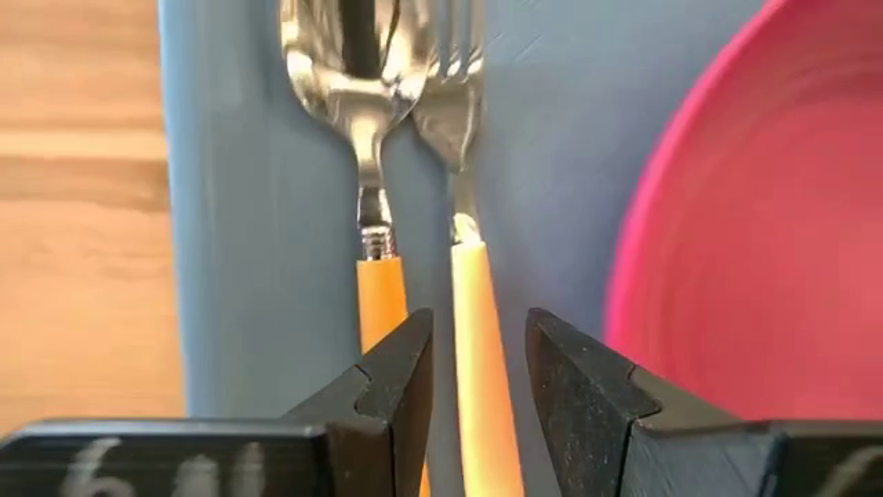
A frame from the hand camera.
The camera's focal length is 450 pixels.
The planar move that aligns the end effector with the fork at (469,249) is 0.3 cm left and 1.1 cm up.
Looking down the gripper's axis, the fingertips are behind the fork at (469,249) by 2.9 cm.
